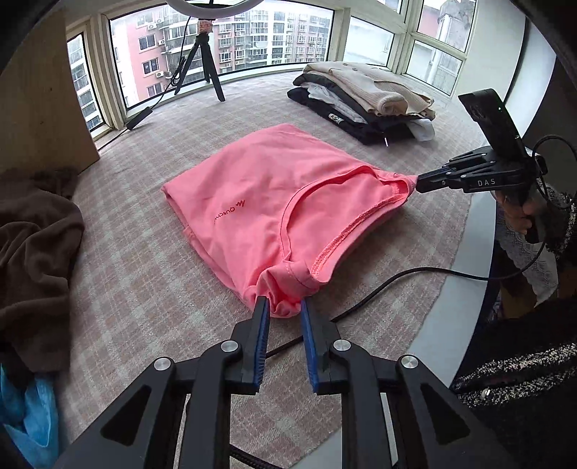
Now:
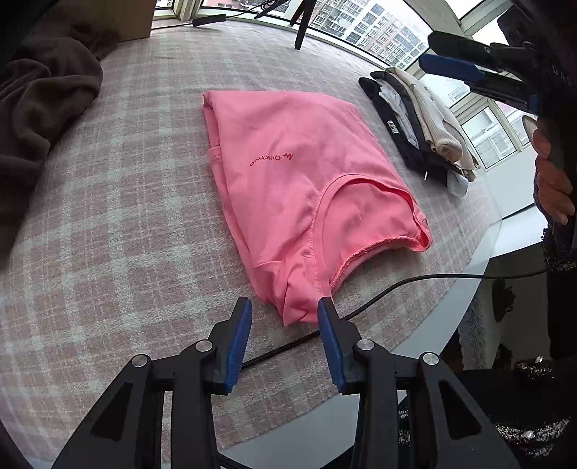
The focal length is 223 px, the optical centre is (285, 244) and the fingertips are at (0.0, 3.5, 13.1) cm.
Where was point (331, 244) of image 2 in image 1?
[305, 253]
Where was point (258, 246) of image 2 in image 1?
[240, 282]
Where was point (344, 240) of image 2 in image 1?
[316, 243]
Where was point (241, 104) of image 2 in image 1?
[190, 183]
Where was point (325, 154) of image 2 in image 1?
[271, 185]
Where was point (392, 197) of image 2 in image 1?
[353, 181]
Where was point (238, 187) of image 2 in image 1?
[214, 249]
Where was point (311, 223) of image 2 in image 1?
[279, 246]
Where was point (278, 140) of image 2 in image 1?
[227, 196]
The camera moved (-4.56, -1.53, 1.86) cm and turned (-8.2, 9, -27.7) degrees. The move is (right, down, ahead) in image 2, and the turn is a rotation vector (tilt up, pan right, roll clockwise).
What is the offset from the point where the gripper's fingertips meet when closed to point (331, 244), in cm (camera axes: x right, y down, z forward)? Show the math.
In image 1: (305, 253)
Lens distortion: small
Without the rotation = (305, 253) rotated by (8.2, -9, 27.7) degrees = (272, 222)
Disparity in x = 272 - 331 = -59 px
Pixels from centre = 272 - 285 = -13 px
Depth = (focal length × move right - pixels from centre × move ahead) / disparity = (223 × (-4.56) - (-13) × 1.86) / (-59) = (-1016.88 - (-24.18)) / (-59) = -992.7 / (-59) = 16.8 cm
Right of the camera = (x - centre x) × depth / focal length = (331 - 285) × 16.8 / 223 = 3.5 cm
Down from the camera = (y - centre y) × depth / focal length = (244 - 244) × 16.8 / 223 = 0.0 cm
From the fingertips = (right, down, depth) - fingertips = (3.5, 0.0, 16.8) - (0.0, 3.5, 13.1) = (3.5, -3.5, 3.7) cm
Is that point where the fingertips would close? no
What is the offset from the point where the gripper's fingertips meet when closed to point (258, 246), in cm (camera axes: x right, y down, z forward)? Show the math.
In image 1: (240, 282)
Lens distortion: small
Without the rotation = (240, 282) rotated by (8.2, -9, 27.7) degrees = (198, 217)
Disparity in x = 198 - 258 = -60 px
Pixels from centre = 198 - 285 = -87 px
Depth = (focal length × move right - pixels from centre × move ahead) / disparity = (223 × (-4.56) - (-87) × 1.86) / (-60) = (-1016.88 - (-161.82)) / (-60) = -855.06 / (-60) = 14.3 cm
Right of the camera = (x - centre x) × depth / focal length = (258 - 285) × 14.3 / 223 = -1.7 cm
Down from the camera = (y - centre y) × depth / focal length = (246 - 244) × 14.3 / 223 = 0.1 cm
From the fingertips = (right, down, depth) - fingertips = (-1.7, 0.1, 14.3) - (0.0, 3.5, 13.1) = (-1.7, -3.4, 1.2) cm
Is that point where the fingertips would close? no
